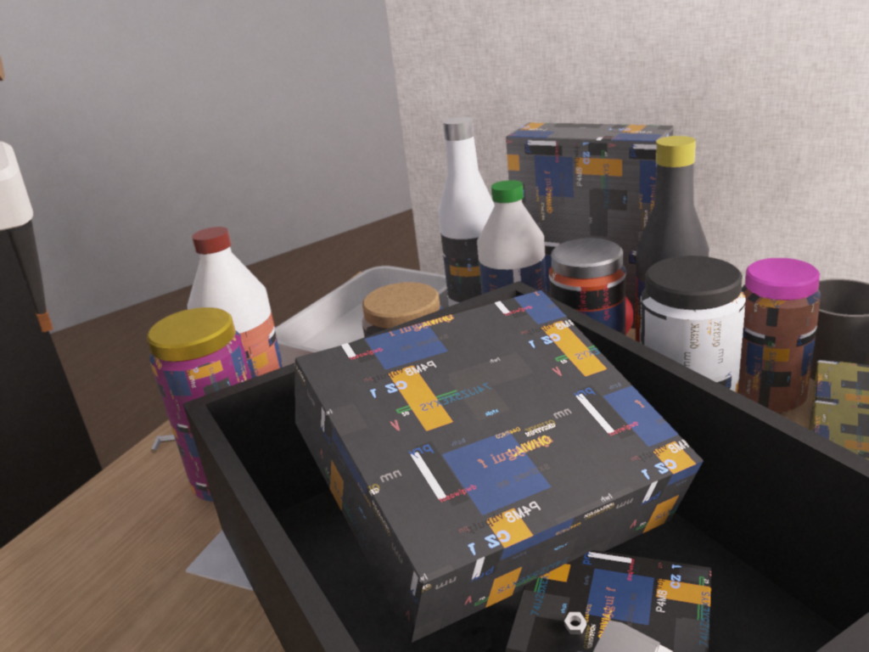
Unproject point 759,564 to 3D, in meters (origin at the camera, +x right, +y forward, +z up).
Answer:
(0.214, 0.509, -0.157)

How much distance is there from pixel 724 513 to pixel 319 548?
29.1 centimetres

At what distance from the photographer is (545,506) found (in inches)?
16.62

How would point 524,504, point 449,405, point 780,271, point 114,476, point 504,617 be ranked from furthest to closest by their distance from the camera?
point 114,476, point 780,271, point 504,617, point 449,405, point 524,504

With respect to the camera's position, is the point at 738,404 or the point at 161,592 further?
the point at 161,592

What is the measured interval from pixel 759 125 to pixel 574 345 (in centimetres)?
54.5

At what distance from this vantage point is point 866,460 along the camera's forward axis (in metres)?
0.425

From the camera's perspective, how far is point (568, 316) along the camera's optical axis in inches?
24.13

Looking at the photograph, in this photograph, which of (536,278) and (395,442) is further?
(536,278)

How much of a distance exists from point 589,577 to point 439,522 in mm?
105

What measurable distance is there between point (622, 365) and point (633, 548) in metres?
0.130

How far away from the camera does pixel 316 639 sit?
0.364m

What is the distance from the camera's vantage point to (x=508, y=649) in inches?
16.11

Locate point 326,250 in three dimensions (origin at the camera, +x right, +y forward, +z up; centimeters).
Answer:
(-48.4, 346.0, 33.6)

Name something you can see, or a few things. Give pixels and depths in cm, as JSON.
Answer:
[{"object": "jar", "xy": [778, 332], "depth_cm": 63.2}, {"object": "nut", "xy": [578, 618], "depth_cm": 41.7}]

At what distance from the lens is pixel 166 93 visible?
2980mm

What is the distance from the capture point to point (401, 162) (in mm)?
3726

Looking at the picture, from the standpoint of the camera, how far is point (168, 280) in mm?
3217
